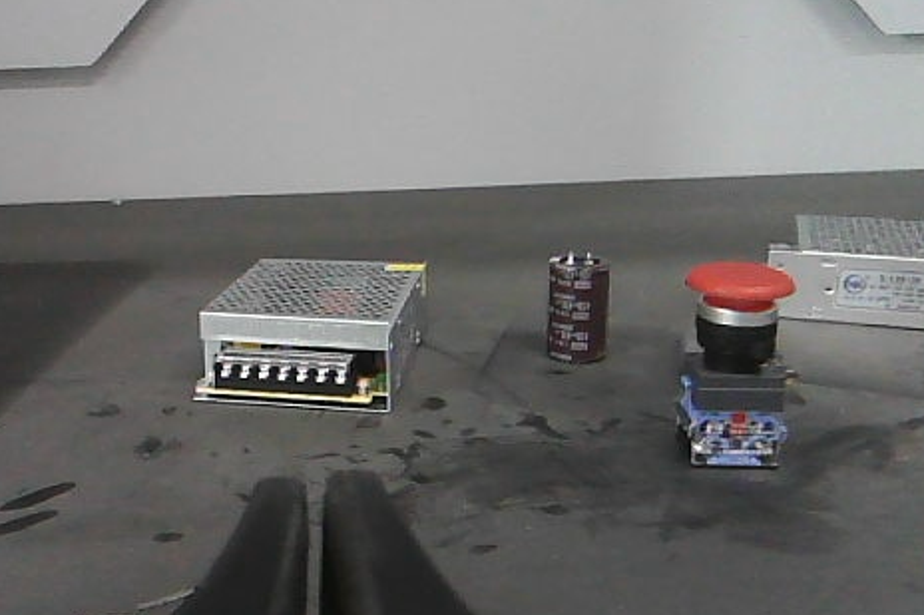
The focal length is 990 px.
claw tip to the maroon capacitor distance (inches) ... 15.9
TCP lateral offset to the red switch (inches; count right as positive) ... 6.6
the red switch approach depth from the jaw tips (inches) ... 9.7
